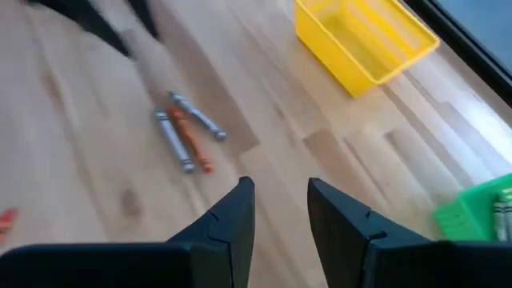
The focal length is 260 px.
left or right of the gripper, the orange-red crayon @ (174, 112)? Tell me briefly.
Confirmed: left.
Tell me the distance from the viewpoint to the orange-red crayon @ (174, 112). Tell me briefly.
0.31 m, roughly.
how do i move the hand so it points straight at the green bin @ (462, 217), left/right and up/down
Tell me briefly.
0.18 m right and 0.09 m down in the gripper frame.
How far forward of the tool tip is the green bin @ (462, 217), along the tool axis? Tell me briefly.
I'd say 0.10 m.
